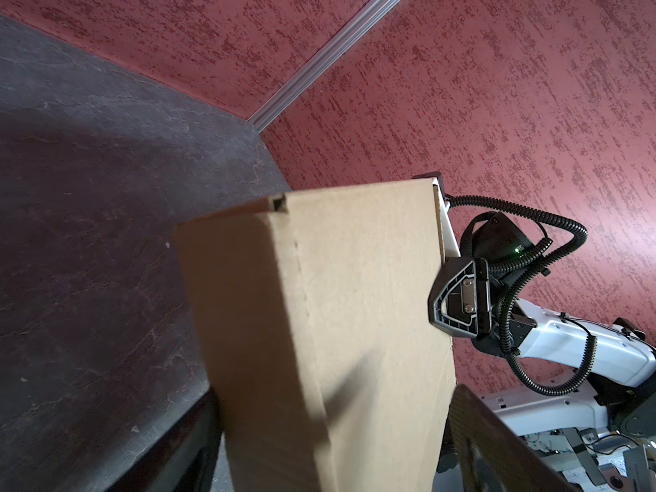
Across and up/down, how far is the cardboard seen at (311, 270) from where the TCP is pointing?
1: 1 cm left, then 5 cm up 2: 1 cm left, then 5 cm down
1
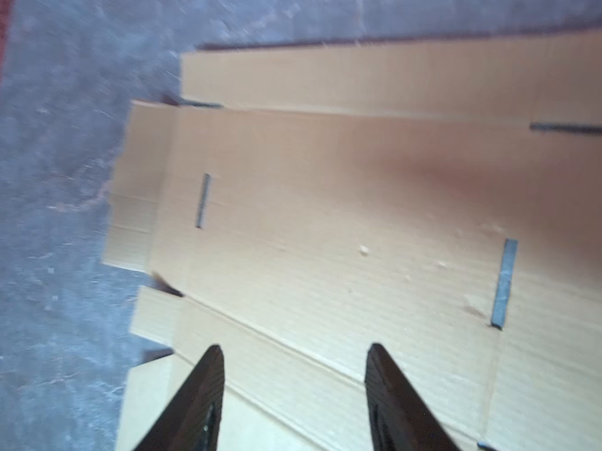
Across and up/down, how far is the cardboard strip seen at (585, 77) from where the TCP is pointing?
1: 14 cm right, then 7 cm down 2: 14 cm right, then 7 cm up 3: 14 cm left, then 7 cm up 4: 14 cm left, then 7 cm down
2
